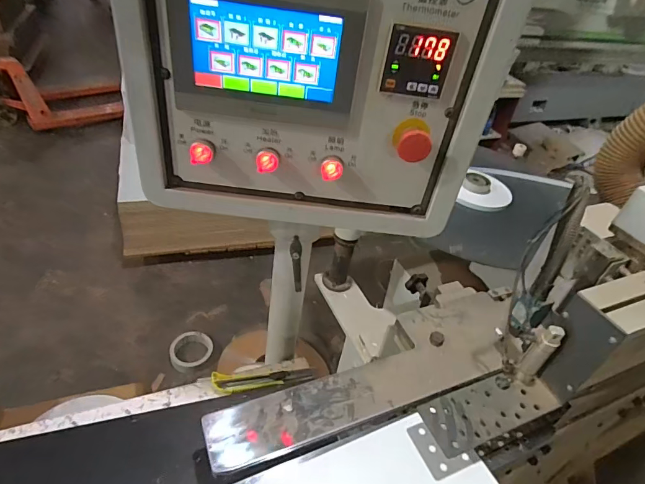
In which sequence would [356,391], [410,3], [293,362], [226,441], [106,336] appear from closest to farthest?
[410,3]
[226,441]
[356,391]
[293,362]
[106,336]

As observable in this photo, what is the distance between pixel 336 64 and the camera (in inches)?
17.33

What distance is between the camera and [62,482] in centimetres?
60.8

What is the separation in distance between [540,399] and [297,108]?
574mm

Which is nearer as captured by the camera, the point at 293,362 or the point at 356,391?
the point at 356,391

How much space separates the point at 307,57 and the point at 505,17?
202 mm

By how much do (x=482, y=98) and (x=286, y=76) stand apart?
0.717 feet

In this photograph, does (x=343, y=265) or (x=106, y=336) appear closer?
(x=343, y=265)

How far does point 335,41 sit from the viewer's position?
1.398 feet

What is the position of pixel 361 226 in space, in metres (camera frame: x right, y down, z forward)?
(0.057, -0.023, 0.590)

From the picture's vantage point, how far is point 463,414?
0.615m

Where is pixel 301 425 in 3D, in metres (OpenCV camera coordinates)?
(-0.031, 0.276, 0.614)

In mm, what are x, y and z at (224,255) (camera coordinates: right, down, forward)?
(-506, 72, 2108)

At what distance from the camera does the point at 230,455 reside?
57.4 centimetres

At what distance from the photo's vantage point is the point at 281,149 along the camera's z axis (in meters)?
0.505

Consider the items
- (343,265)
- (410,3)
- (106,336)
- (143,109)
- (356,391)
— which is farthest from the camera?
(106,336)

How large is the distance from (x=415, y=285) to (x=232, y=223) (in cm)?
128.4

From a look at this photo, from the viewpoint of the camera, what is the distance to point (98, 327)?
5.688 feet

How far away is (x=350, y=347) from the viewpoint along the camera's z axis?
1.180 m

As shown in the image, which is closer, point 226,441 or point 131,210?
point 226,441

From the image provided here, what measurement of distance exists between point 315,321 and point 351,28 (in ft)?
4.725

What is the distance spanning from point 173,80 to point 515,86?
8.119 ft

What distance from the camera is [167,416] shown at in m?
0.677
